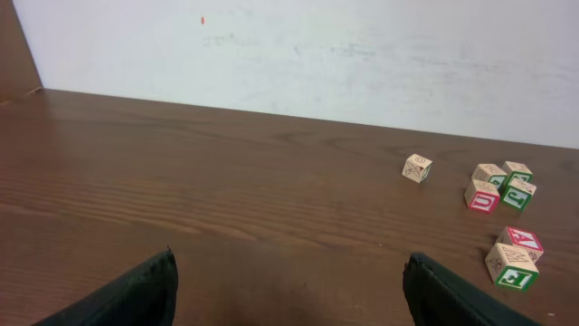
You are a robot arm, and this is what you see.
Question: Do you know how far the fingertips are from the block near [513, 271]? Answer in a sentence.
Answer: Distance is 299 millimetres.

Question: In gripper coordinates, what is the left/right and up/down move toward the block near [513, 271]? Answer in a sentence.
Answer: Move the gripper 218 millimetres right and 149 millimetres down.

